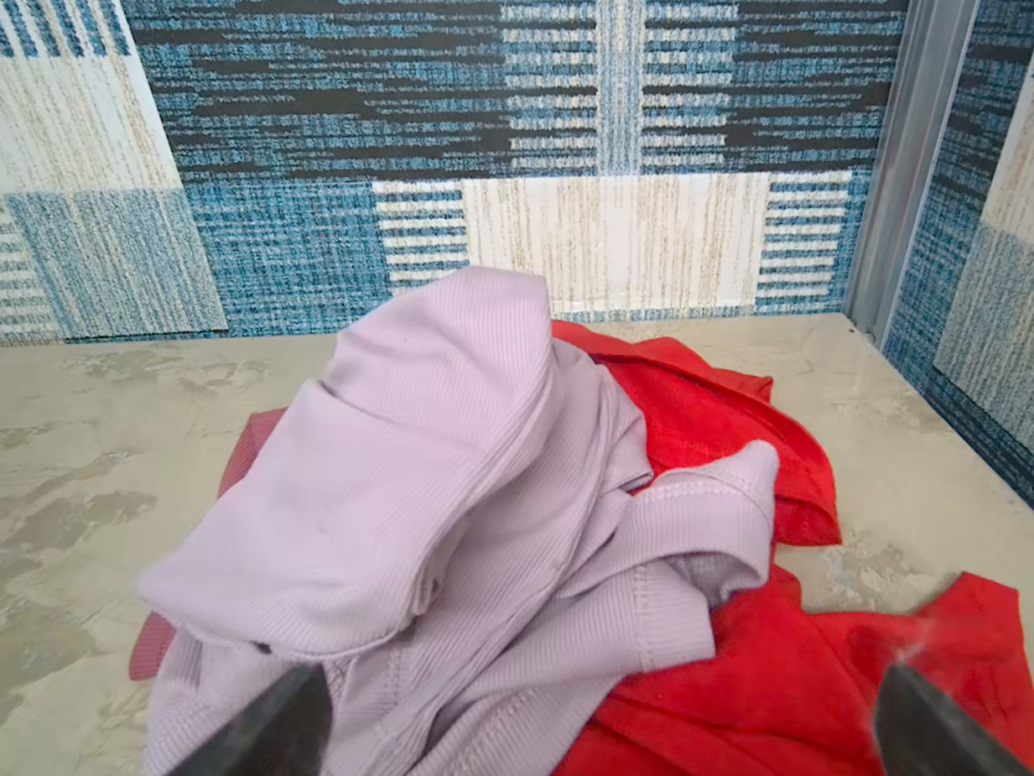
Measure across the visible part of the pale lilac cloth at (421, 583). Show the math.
Real size ≈ 13.8 cm
Edges: (261, 452), (587, 719)
Apparent size = √((587 − 261)² + (719 − 452)²) = 421 px
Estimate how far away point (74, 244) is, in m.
0.45
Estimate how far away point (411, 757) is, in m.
0.16
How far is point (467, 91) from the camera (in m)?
0.42
